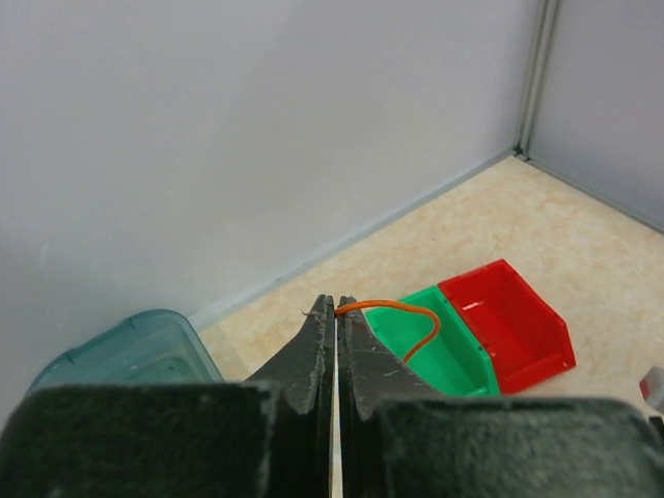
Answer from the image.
Taking depth into account, the spot at (596,285) and the spot at (57,68) are 32.2 inches apart.
In camera coordinates, the spot at (596,285) has a depth of 28.9 inches.
The photo places the spot at (426,169) at a depth of 36.3 inches.
From the viewpoint of this photo, the spot at (421,223) is 35.1 inches away.
Measured in 3D, the distance from the spot at (545,358) to the spot at (426,169) is 17.9 inches.
